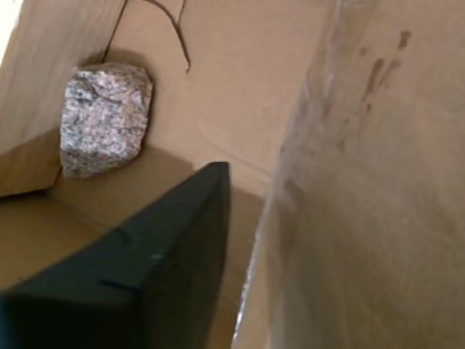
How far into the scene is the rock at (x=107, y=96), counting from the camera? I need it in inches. 10 in
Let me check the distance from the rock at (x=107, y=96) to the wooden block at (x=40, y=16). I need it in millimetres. 47 mm
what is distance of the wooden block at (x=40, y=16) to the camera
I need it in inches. 9 in
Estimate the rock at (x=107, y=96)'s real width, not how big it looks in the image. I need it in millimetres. 40 mm
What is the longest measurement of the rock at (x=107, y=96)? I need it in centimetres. 6 cm
